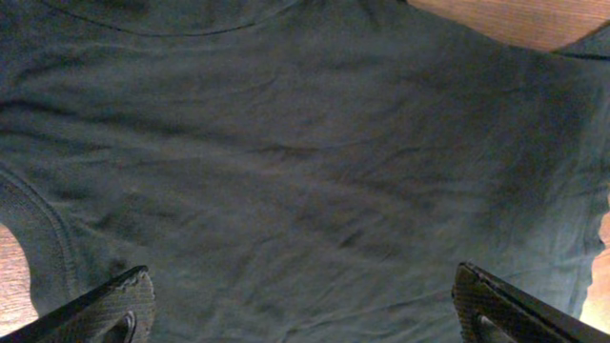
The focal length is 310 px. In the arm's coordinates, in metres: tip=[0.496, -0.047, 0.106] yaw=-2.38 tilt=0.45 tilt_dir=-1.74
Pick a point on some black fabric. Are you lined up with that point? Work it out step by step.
Black fabric: at (299, 151)
Going straight down, the gripper lands at: (240, 191)
Offset right in the image ≈ 0.040 m
Offset up in the image ≈ 0.025 m
Image right, in the arm's axes = (cos(yaw), sin(yaw)) = (cos(-2.38), sin(-2.38)) = (-0.724, -0.690)
Image up, in the arm's axes = (-sin(yaw), cos(yaw)) = (0.690, -0.724)
Move = offset right × image right + offset up × image up = 0.040 × (-0.724, -0.690) + 0.025 × (0.690, -0.724) = (-0.012, -0.046) m
Goal = tip + move = (0.496, -0.047) + (-0.012, -0.046) = (0.484, -0.093) m
Length of the move = √((-0.012)² + (-0.046)²) = 0.048 m
Lined up (within 0.02 m)? 0.048 ≥ 0.02, so no
